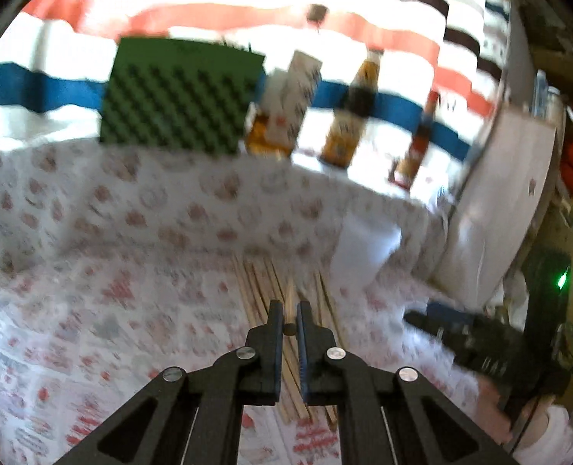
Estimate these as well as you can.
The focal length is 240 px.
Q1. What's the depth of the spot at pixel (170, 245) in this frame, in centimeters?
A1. 30.2

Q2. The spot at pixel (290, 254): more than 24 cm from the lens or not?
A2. Yes

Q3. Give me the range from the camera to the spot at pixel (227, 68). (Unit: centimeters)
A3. 20.0

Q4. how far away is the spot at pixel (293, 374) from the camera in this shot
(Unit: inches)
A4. 7.4

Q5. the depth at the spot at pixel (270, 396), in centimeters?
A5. 5.9

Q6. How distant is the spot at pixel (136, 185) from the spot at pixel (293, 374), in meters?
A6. 0.273

